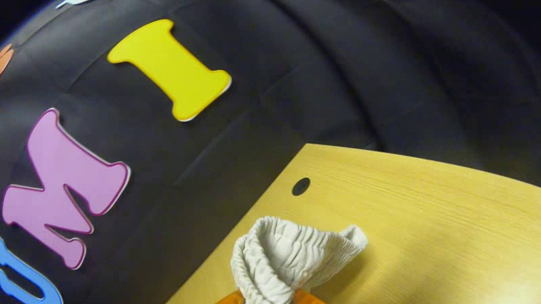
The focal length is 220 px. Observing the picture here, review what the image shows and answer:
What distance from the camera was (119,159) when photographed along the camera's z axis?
0.43 meters

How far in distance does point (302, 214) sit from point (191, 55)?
0.47m

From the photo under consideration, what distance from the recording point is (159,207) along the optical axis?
498mm

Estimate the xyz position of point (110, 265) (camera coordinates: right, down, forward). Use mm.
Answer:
(-479, 350, 427)

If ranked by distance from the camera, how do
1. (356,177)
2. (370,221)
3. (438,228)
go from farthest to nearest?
(356,177), (370,221), (438,228)

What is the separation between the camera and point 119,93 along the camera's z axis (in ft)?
1.34

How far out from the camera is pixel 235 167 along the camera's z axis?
0.58 metres

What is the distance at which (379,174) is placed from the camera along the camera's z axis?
297 mm

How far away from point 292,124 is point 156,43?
44.9 cm

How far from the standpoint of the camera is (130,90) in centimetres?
42.1

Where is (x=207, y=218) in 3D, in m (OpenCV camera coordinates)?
(-0.176, 0.204, 0.558)

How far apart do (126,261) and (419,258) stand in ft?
2.25

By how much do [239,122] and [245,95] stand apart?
0.271 feet

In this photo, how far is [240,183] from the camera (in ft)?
1.93

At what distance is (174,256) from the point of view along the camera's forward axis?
0.52 metres

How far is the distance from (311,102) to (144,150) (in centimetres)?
48.0

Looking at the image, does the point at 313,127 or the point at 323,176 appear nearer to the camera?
the point at 323,176

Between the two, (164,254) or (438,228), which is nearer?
(438,228)

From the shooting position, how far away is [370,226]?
229mm

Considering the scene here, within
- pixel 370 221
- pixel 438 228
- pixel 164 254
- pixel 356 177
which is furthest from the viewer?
pixel 164 254

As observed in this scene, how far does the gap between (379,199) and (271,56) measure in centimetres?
49.4

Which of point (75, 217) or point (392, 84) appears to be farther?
point (392, 84)

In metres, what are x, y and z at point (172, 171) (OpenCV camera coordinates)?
(-0.244, 0.047, 0.501)
